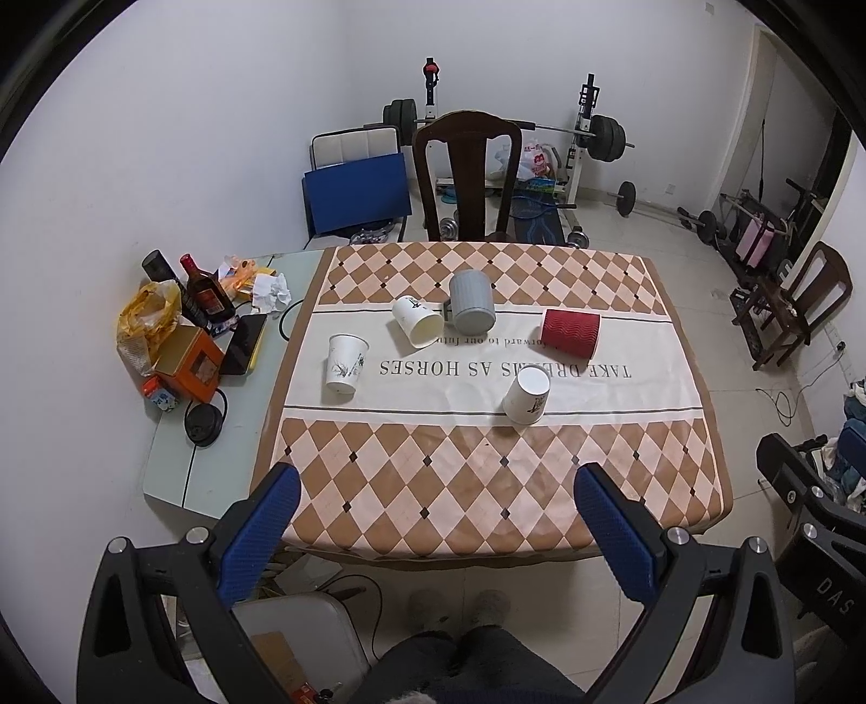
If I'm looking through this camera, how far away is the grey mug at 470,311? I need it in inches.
19.8 in
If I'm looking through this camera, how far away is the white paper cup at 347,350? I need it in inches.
18.9 in
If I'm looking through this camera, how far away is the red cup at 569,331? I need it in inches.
18.9 in
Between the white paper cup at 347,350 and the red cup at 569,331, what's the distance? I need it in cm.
33.6 cm
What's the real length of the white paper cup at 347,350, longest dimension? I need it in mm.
86 mm
